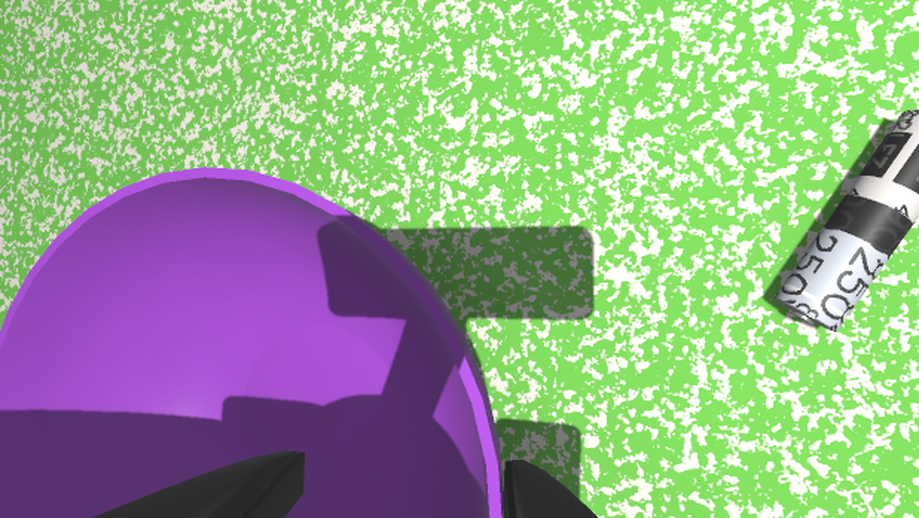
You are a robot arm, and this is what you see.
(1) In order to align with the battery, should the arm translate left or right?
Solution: Right
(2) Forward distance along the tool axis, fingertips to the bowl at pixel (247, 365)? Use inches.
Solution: 2.6 inches
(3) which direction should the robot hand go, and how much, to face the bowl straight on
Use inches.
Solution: 3.0 inches to the left and 0.6 inches up
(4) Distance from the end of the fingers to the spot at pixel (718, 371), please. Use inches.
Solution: 4.2 inches
